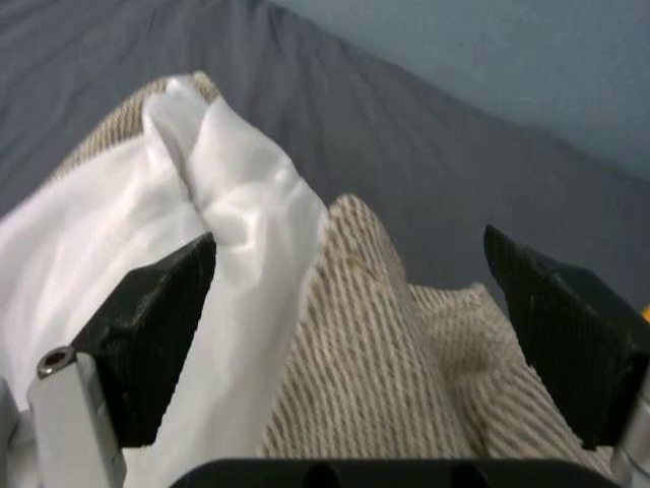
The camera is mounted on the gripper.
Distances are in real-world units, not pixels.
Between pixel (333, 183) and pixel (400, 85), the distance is fifteen centimetres.
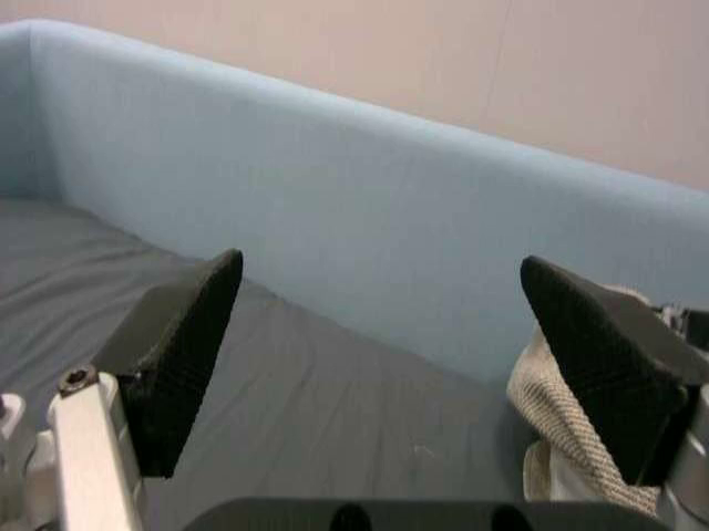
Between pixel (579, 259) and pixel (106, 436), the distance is seventy-nine centimetres.
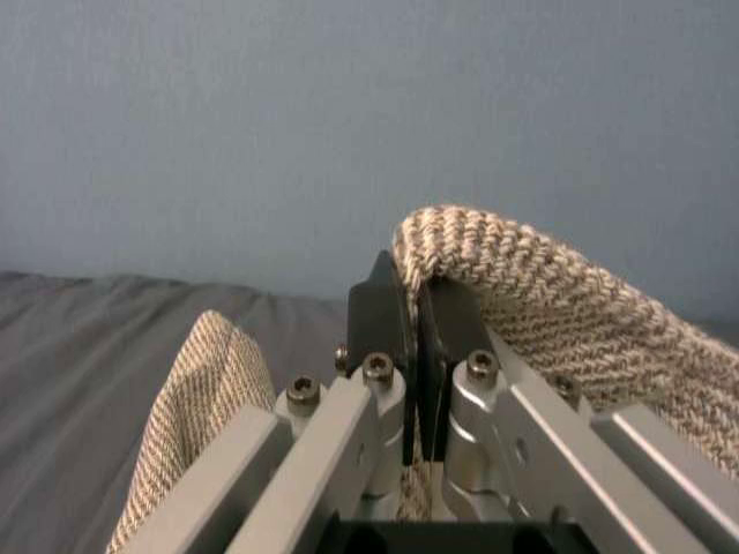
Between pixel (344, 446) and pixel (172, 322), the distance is forty-eight centimetres.
